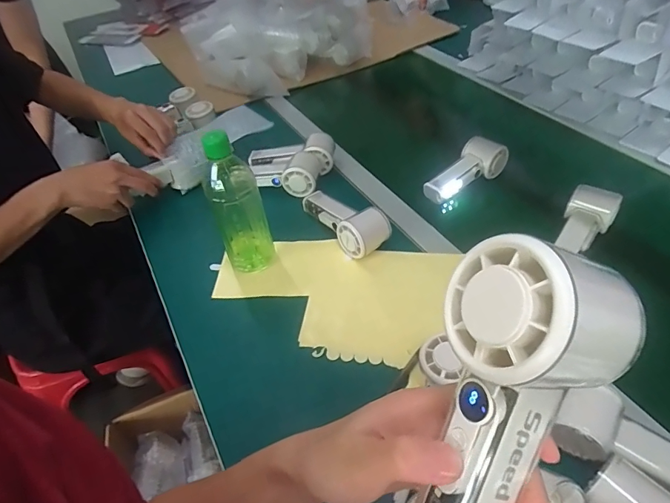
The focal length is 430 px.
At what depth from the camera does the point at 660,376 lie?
110.9cm

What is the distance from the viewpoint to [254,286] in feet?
1.945

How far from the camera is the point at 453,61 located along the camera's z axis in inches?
42.13

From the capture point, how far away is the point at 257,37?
1016mm

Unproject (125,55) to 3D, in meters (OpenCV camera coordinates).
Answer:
(-0.648, -0.607, 1.321)

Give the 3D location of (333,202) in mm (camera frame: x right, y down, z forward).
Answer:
(-3, -74, 653)

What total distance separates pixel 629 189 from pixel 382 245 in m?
0.662

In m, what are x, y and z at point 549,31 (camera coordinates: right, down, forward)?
(0.418, -0.428, 0.832)

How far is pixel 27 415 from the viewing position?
0.234 meters

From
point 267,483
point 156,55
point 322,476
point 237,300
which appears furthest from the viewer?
point 156,55

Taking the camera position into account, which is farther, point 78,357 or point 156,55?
point 156,55

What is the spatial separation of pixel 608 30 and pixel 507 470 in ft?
2.810

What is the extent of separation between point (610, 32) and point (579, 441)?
71.3 centimetres

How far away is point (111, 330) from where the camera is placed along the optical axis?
29.32 inches

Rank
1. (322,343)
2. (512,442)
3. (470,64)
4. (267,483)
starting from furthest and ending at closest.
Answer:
(470,64)
(322,343)
(267,483)
(512,442)

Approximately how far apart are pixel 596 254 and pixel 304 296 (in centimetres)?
89.9

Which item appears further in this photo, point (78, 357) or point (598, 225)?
point (78, 357)

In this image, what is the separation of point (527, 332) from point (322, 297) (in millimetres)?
423

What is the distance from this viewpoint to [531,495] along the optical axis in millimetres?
187

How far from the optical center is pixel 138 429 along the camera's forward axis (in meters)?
0.846

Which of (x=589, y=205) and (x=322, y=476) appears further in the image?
(x=589, y=205)

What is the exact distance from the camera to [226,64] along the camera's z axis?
3.569 feet

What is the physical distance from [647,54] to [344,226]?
597mm
